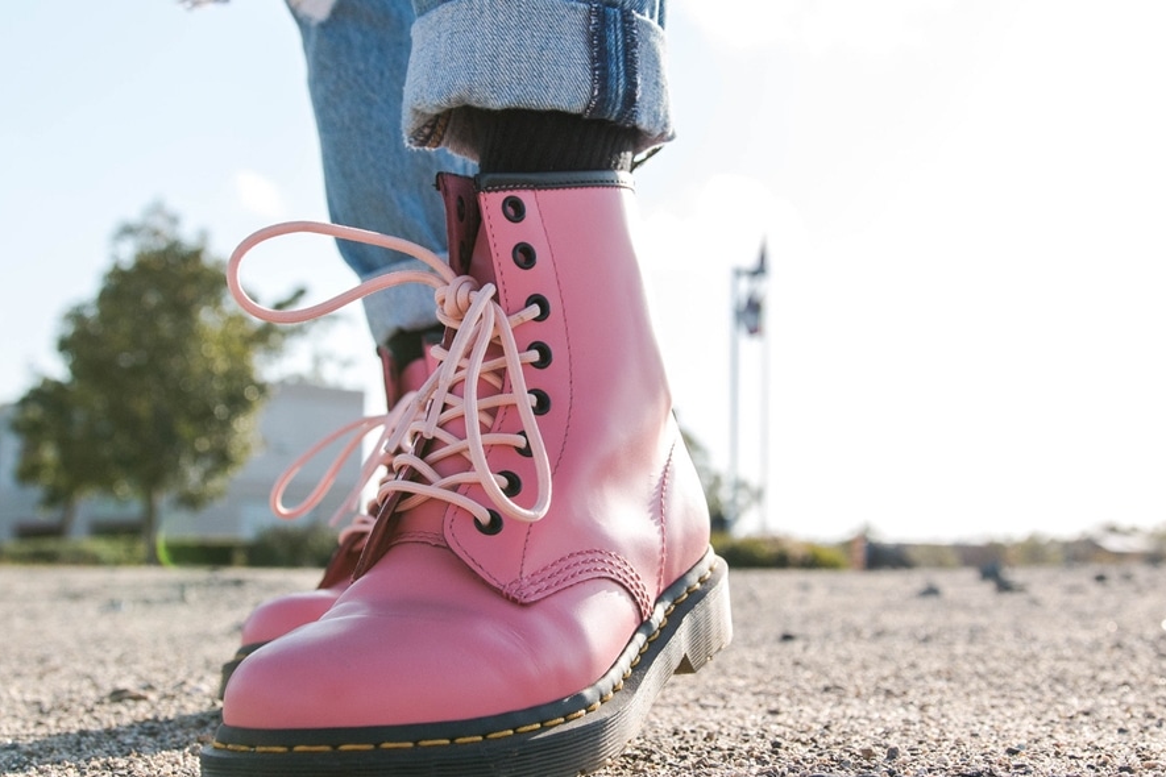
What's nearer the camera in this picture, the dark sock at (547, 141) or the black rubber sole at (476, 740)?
the black rubber sole
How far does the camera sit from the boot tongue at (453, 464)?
~56.2 cm
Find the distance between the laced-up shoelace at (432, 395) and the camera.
~57.0 cm
